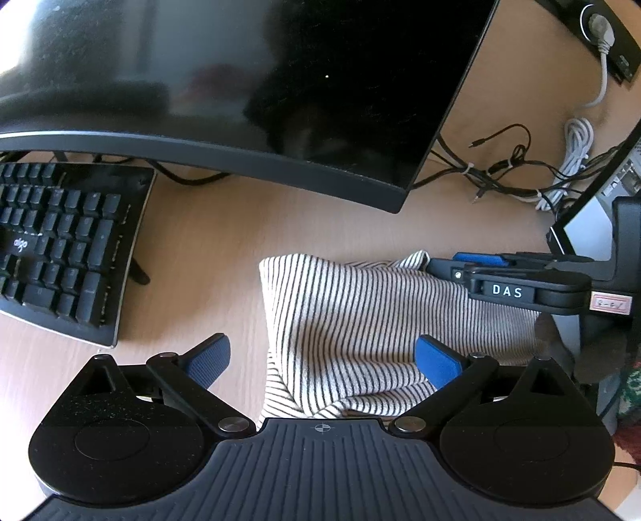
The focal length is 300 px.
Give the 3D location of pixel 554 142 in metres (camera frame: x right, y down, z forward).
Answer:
(0.356, -0.185, 0.324)

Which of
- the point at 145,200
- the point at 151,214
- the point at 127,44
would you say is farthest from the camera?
the point at 151,214

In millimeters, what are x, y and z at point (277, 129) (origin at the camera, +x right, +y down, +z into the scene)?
(-22, -69, 142)

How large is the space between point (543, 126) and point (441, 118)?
338 millimetres

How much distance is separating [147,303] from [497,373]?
0.700 ft

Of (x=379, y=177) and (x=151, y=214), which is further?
(x=151, y=214)

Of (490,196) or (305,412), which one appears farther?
(490,196)

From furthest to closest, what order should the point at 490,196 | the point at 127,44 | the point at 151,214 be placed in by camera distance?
the point at 490,196, the point at 151,214, the point at 127,44

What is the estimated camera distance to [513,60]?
0.805ft

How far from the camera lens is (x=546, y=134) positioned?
0.318 meters

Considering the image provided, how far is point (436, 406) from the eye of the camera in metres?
0.066

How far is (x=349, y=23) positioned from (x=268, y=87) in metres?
0.050

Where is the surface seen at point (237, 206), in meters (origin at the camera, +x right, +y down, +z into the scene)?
(-0.075, -0.052, 0.262)

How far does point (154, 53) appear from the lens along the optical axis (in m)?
0.108

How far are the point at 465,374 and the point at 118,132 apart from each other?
209mm

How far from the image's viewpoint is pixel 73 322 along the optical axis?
5.72 inches

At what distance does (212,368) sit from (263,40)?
0.147 meters

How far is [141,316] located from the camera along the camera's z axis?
18.4 centimetres

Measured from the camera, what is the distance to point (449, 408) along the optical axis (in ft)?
0.211

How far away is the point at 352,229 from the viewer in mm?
282

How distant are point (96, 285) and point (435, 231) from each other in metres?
0.318

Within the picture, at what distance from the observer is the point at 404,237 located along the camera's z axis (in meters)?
0.296
